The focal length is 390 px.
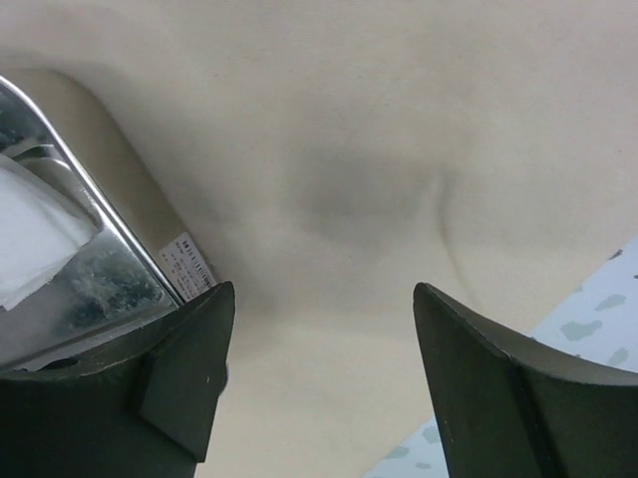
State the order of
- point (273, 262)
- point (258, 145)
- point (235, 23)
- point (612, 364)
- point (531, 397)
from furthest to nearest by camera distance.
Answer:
point (612, 364)
point (273, 262)
point (258, 145)
point (235, 23)
point (531, 397)

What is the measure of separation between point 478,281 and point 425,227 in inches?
1.75

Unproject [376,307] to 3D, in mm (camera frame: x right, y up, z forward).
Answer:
(27, -33, 212)

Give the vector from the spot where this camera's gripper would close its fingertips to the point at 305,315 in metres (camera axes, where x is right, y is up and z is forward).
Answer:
(-0.010, -0.020, 0.065)

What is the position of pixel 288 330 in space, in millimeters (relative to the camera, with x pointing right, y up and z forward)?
(-21, -47, 219)

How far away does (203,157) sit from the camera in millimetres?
168

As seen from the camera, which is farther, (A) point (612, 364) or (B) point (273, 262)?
(A) point (612, 364)

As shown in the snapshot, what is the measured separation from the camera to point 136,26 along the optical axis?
0.472 ft

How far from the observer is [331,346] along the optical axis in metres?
0.225

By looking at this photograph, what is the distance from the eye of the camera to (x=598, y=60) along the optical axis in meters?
0.152

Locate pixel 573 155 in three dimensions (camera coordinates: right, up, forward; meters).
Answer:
(0.109, 0.039, 0.171)

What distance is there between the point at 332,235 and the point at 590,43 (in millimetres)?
130

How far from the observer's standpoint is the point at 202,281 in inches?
7.16

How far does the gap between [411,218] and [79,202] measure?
0.472 feet

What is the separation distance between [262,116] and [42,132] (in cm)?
8.1

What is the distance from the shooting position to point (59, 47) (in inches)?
5.80

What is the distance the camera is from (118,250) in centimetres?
16.9

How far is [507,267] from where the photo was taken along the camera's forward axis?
199mm

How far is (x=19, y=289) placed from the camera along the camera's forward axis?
17.3cm

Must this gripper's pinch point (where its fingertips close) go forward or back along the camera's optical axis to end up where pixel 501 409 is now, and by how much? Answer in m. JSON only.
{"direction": "back", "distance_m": 0.074}

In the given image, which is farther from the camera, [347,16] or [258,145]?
[258,145]

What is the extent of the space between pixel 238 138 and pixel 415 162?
0.077 metres

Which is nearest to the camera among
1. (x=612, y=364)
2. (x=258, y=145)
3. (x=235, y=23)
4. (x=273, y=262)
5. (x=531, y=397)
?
(x=531, y=397)

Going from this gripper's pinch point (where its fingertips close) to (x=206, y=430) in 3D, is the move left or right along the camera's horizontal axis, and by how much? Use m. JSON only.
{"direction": "left", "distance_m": 0.034}

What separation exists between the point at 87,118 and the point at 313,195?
0.095m

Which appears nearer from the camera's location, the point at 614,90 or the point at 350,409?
the point at 614,90

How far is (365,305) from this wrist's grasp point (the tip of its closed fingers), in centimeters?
6.7
